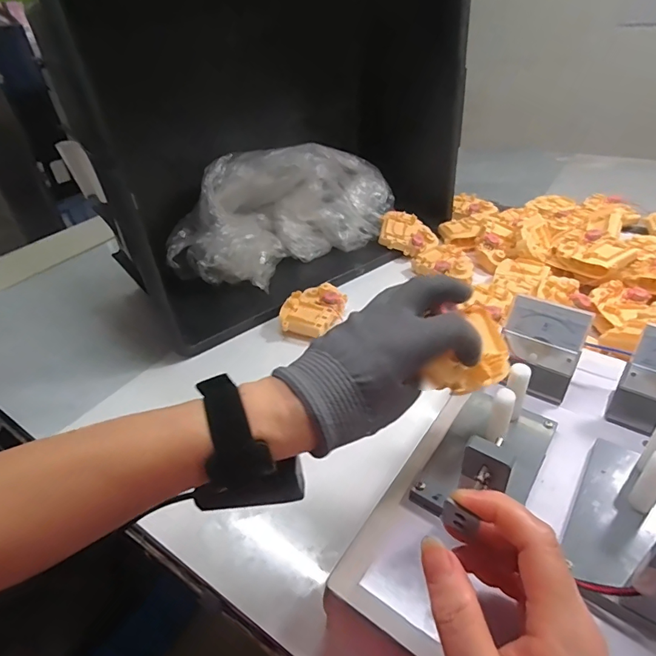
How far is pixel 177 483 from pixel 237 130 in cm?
61.4

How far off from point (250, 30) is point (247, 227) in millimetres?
278

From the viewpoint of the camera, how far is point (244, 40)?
0.630 metres

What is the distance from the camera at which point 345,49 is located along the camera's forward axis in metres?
0.719

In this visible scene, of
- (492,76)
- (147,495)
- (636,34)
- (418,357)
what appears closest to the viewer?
(147,495)

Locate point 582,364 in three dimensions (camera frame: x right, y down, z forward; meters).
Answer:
(0.241, 0.035, 0.415)

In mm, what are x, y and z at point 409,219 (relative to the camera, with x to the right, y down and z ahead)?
(135, -180, 728)

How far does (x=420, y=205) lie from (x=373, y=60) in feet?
0.835

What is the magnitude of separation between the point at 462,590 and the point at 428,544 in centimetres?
2.3

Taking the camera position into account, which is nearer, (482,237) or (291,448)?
(291,448)

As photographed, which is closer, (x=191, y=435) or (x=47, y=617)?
(x=191, y=435)

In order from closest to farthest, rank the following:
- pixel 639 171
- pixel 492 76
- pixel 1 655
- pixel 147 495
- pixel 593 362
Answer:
pixel 147 495 < pixel 593 362 < pixel 1 655 < pixel 639 171 < pixel 492 76

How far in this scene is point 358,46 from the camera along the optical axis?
0.722m

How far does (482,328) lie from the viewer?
0.338 meters

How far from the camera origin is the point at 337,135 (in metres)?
0.811

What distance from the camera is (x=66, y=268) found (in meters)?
0.768

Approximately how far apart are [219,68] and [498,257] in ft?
1.612

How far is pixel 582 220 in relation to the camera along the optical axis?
71.9 cm

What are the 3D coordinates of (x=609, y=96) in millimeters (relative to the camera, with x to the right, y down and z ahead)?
(1330, -1096, 2075)

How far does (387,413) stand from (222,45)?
1.930ft

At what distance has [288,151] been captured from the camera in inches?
25.13

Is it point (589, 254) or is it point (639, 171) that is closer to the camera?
point (589, 254)

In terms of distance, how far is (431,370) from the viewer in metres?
0.292
